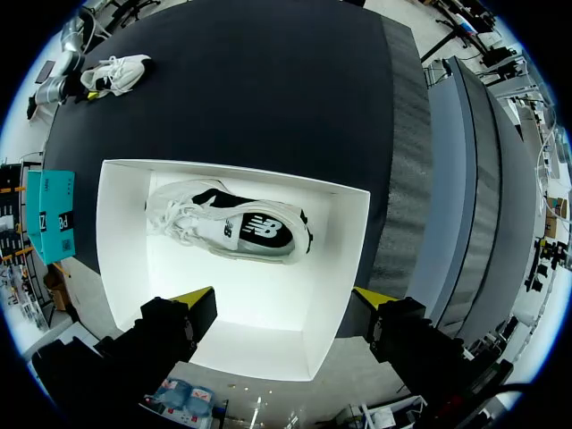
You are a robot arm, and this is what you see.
**Starting from the centre of the picture, which direction leads toward the shoe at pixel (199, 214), right or left?**
left

**If the image were displayed upside down on a monitor, which of the white shoebox or the shoe would a viewer see further up the screen?**
the white shoebox

**If you index the photo as a matrix with rows counted from the top, does the white shoebox sit in a later row than the shoe?**
yes

